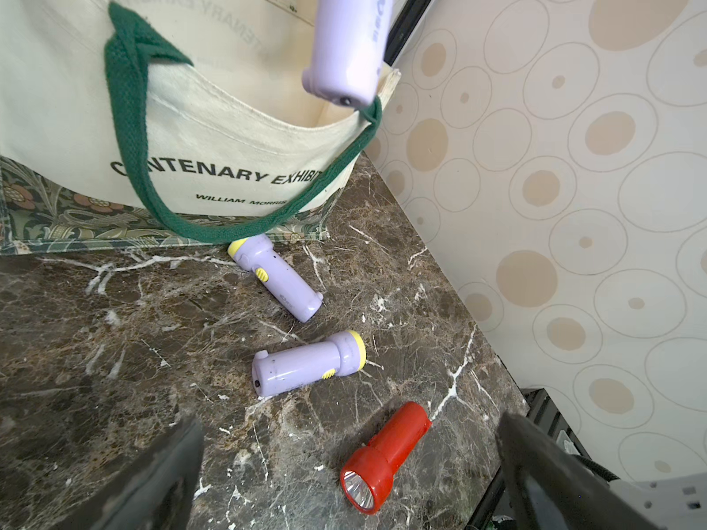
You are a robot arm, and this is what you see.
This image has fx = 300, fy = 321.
more distant of the point at [61, 154] / the point at [612, 39]	The point at [612, 39]
the point at [198, 317] depth value	30 centimeters
est. distance the point at [564, 456] to the point at [61, 154]	29 centimeters
the point at [85, 485] range from camera	20 centimeters
the point at [564, 456] z distance from camera	7 centimeters
camera-to-point at [484, 134] distance	58 centimeters
straight-line distance the point at [484, 134] to the point at [198, 317]	58 centimeters
the point at [313, 390] depth value	33 centimeters
